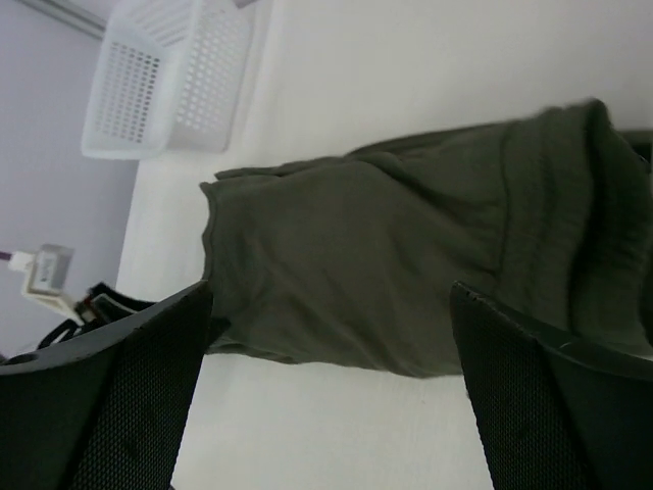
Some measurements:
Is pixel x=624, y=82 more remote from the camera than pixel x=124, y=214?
no
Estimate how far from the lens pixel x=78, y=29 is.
0.717m
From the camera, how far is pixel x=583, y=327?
0.248m
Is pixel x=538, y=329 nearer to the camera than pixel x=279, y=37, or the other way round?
pixel x=538, y=329
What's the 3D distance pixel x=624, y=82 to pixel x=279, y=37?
0.450m
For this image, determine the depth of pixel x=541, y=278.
0.260m
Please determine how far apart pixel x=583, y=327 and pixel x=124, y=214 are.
0.825m
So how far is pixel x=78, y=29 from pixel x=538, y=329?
0.917m
